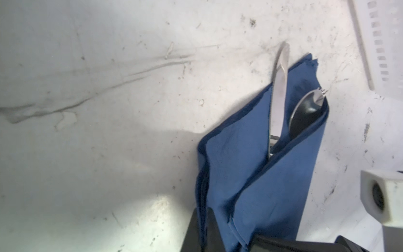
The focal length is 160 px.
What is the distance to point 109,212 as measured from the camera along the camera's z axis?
0.097 metres

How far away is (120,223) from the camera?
0.330 feet

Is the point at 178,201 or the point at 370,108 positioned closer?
the point at 178,201

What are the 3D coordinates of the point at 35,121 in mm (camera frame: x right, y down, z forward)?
(-78, -2, 78)

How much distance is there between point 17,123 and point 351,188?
0.368 meters

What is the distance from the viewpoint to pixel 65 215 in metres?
0.088

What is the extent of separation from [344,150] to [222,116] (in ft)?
0.687

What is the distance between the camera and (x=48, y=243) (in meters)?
0.086

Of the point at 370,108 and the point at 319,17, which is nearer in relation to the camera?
the point at 319,17

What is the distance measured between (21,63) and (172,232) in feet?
0.401

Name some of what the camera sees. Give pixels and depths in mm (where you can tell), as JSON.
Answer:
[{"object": "knife", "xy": [280, 90], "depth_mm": 142}, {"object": "spoon bowl", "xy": [304, 110], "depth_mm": 156}, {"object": "fork tines", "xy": [324, 91]}]

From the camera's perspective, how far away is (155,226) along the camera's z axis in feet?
0.364

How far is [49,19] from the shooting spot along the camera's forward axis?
0.075 meters

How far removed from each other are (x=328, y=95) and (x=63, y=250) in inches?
10.25

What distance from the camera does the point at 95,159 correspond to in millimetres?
90

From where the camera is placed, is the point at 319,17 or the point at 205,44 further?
the point at 319,17

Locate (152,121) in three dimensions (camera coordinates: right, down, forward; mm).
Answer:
(-31, -3, 101)

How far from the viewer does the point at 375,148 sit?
26.8cm
